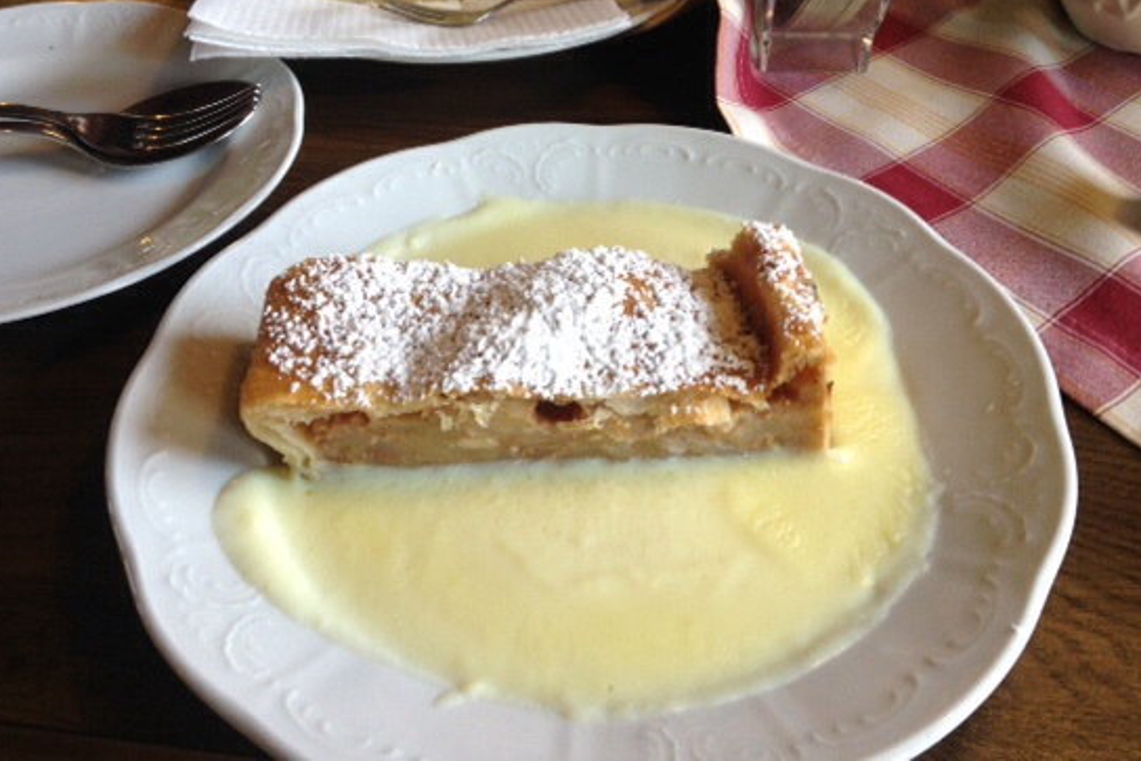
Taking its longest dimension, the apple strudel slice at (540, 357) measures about 16.1 centimetres.
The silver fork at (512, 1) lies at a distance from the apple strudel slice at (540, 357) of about 22.1 centimetres.
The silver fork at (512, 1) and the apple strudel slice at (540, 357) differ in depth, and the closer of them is the apple strudel slice.
